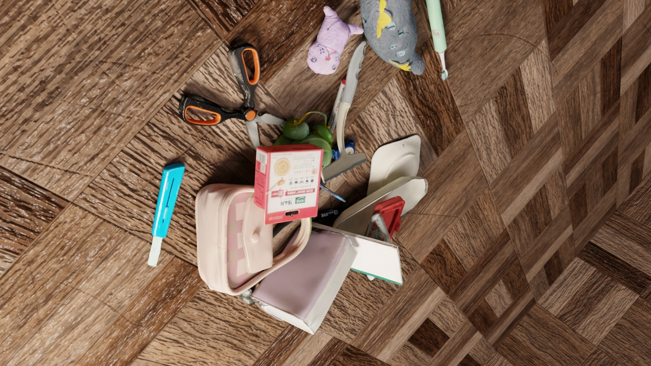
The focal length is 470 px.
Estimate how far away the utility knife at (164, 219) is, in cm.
79.9
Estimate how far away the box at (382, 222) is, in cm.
108.8
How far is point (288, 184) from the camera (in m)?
0.787
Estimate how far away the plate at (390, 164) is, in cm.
112.4
